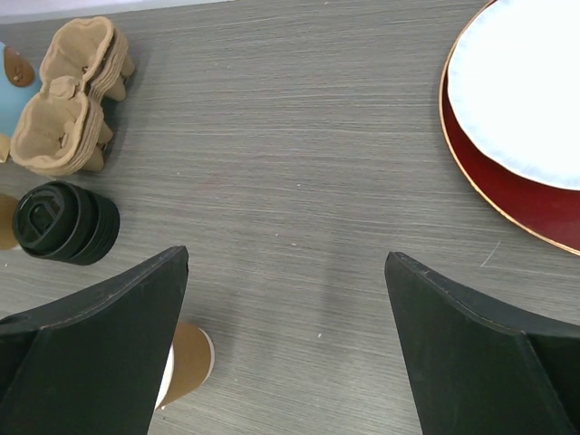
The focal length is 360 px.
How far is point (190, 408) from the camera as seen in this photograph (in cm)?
33.8

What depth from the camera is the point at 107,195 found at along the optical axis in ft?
1.476

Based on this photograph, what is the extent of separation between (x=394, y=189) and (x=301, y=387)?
0.203 metres

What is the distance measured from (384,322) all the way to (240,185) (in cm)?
20.7

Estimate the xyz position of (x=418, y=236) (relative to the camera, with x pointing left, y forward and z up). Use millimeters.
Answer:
(-116, 325, -17)

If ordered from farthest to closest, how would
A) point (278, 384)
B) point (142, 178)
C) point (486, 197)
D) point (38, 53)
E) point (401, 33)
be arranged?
point (38, 53)
point (142, 178)
point (401, 33)
point (278, 384)
point (486, 197)

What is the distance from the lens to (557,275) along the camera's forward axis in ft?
0.932

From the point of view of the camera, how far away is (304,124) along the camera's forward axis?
1.296 ft

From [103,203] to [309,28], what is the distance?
0.327 meters

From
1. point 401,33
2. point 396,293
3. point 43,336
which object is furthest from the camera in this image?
point 401,33

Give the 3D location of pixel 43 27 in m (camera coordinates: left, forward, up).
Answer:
(0.429, 0.609, 0.329)

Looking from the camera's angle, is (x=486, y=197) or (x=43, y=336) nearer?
(x=43, y=336)

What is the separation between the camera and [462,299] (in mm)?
91

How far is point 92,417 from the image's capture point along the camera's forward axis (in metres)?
0.082

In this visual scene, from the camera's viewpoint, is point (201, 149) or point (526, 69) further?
point (201, 149)

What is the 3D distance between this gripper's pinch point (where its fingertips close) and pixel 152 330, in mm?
58

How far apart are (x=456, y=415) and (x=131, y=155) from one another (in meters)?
0.464

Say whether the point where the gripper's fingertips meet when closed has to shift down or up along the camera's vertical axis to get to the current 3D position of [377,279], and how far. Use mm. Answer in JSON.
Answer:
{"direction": "down", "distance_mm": 39}

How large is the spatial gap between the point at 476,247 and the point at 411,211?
63mm

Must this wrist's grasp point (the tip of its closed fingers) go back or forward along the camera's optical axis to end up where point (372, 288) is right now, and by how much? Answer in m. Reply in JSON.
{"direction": "forward", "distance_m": 0.174}

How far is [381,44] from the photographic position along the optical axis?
0.397 m

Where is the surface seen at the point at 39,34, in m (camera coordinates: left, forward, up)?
(0.435, 0.607, 0.315)

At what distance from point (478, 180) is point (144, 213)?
35.9 centimetres

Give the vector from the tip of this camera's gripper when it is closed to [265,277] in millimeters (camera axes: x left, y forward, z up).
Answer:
(24, 207, -43)

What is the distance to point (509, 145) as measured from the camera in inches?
11.38

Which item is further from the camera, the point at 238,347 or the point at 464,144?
the point at 238,347

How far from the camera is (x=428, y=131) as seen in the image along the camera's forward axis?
35.1 cm
